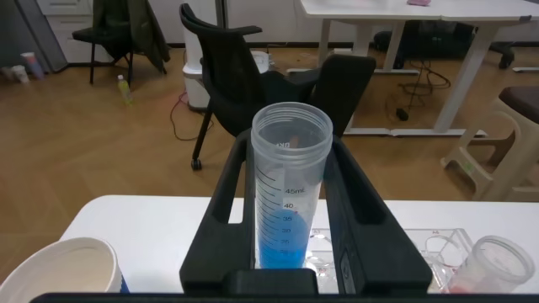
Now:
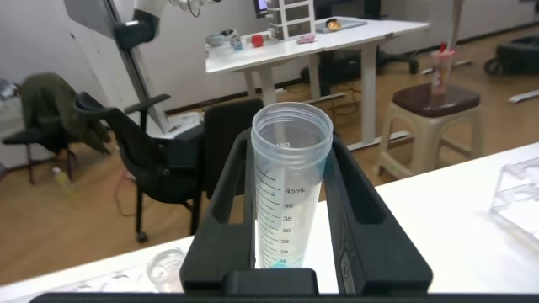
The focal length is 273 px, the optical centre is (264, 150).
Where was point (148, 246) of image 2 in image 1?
[202, 174]
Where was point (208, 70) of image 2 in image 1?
[307, 11]
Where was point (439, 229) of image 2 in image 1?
out of view
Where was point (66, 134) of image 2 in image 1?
[133, 42]
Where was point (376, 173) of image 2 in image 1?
[443, 167]
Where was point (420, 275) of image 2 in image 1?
on the gripper
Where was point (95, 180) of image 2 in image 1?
[151, 96]
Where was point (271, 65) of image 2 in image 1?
[375, 21]
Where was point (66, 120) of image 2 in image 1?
[135, 28]
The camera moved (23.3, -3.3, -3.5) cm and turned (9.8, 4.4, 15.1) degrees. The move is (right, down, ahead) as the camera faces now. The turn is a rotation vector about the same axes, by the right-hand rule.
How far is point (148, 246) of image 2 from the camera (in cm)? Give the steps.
Same point in image 1: (202, 174)
Lens distortion: small
Corrected for the turn = (202, 174) rotated by (-9.8, -4.4, -15.1) degrees = (192, 242)
Disparity in x = 192 - 148 = 44 px
Pixels from centre = 192 - 264 = -72 px
Depth = (focal length · move right - pixels from centre · move ahead) / disparity = (273 · 23.3 - (-72) · (-3.5)) / 44 = (6360.9 - 252) / 44 = 6108.9 / 44 = 138.8 cm
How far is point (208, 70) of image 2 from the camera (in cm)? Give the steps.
Same point in image 1: (307, 11)
Lens distortion: small
Corrected for the turn = (307, 11) rotated by (-9.8, -4.4, -15.1) degrees = (255, 62)
Disparity in x = 255 - 208 = 47 px
Pixels from centre = 255 - 264 = -9 px
Depth = (focal length · move right - pixels from centre · move ahead) / disparity = (273 · 23.3 - (-9) · (-3.5)) / 47 = (6360.9 - 31.5) / 47 = 6329.4 / 47 = 134.7 cm
